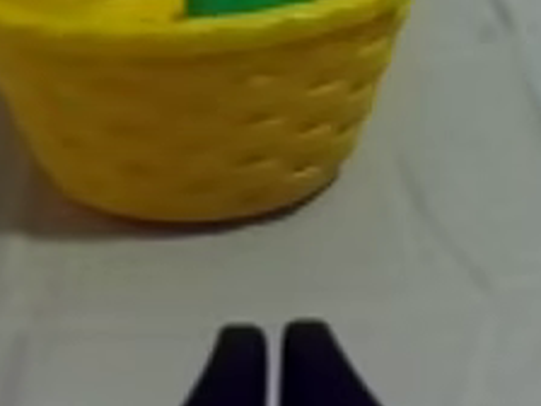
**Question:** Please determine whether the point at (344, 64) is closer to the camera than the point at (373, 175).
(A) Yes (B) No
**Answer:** A

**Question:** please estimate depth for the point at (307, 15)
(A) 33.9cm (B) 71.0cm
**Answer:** A

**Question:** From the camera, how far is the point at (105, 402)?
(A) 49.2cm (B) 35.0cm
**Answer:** B

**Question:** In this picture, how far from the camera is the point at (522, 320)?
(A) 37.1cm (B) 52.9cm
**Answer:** A

